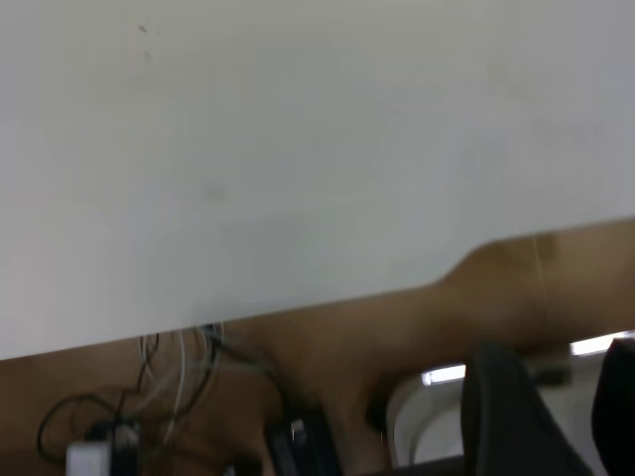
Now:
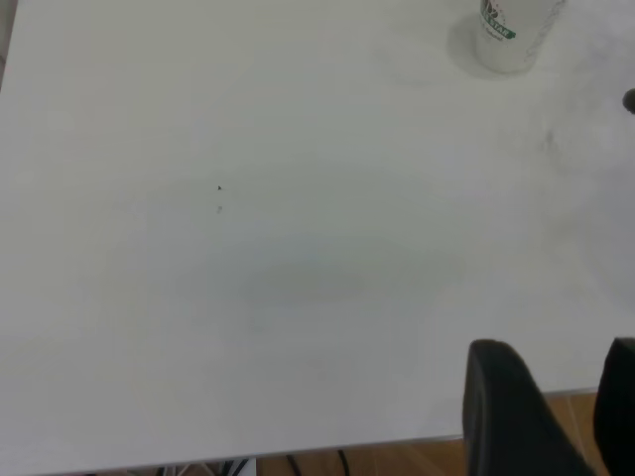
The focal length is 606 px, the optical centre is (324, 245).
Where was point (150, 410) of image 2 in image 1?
[113, 288]
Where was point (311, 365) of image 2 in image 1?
[270, 231]
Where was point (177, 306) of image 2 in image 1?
[120, 179]
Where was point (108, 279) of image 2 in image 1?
[38, 153]
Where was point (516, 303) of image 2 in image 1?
[476, 149]
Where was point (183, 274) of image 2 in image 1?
[119, 141]
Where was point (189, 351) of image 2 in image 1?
[142, 226]
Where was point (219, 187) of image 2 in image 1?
[143, 31]
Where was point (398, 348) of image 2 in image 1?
[357, 206]
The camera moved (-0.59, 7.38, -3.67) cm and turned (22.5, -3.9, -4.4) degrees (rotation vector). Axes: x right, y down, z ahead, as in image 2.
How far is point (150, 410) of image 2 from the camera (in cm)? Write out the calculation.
In image 1: (113, 288)
Lens distortion: small
Corrected for the turn = (113, 288) rotated by (-22.5, 3.9, 4.4) degrees = (126, 526)
Disparity in y = 526 - 410 = 116 px
Pixels from centre = 526 - 245 = 281 px
Depth = (focal length * move down - pixels from centre * move ahead) / disparity = (606 * 7.38 - 281 * (-3.67)) / 116 = (4472.28 - (-1031.27)) / 116 = 5503.55 / 116 = 47.4 cm
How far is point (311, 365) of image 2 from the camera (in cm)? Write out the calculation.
In image 1: (270, 231)
Lens distortion: small
Corrected for the turn = (270, 231) rotated by (-22.5, 3.9, 4.4) degrees = (301, 476)
Disparity in y = 476 - 365 = 111 px
Pixels from centre = 476 - 245 = 231 px
Depth = (focal length * move down - pixels from centre * move ahead) / disparity = (606 * 7.38 - 231 * (-3.67)) / 111 = (4472.28 - (-847.77)) / 111 = 5320.05 / 111 = 47.9 cm
